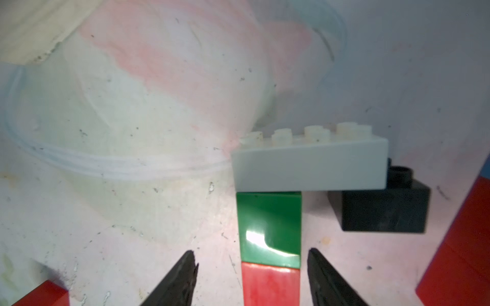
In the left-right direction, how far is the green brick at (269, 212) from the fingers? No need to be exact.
right: 1 cm

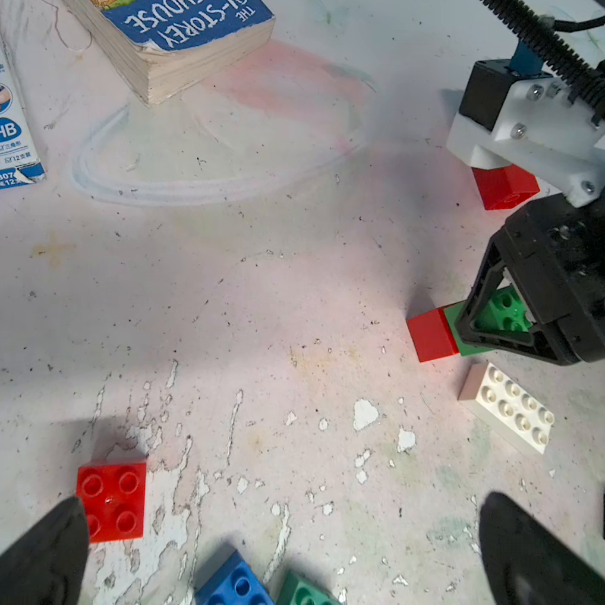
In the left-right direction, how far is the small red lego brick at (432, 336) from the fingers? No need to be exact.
right: 11 cm

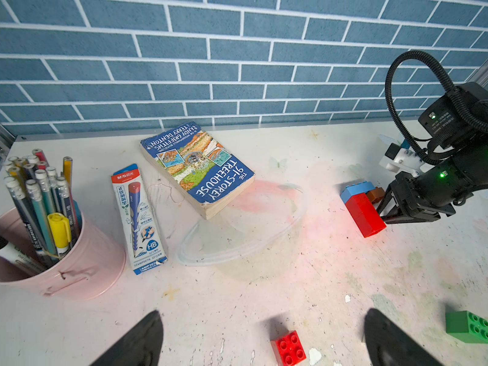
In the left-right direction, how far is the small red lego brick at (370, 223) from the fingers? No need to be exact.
right: 20 cm

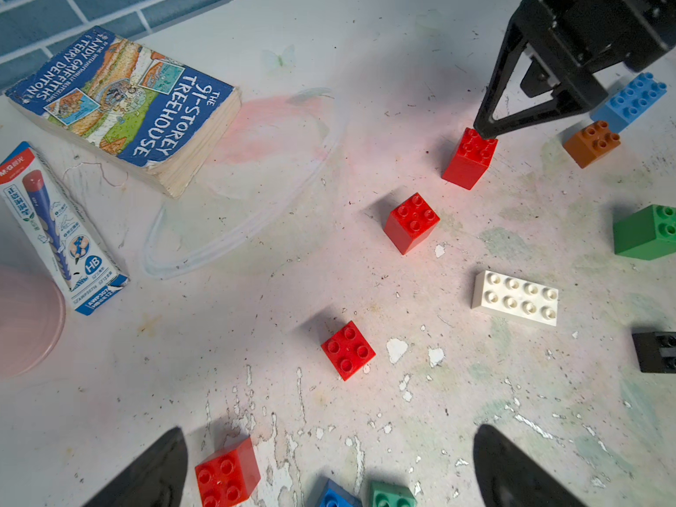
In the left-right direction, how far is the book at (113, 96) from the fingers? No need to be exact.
left: 23 cm

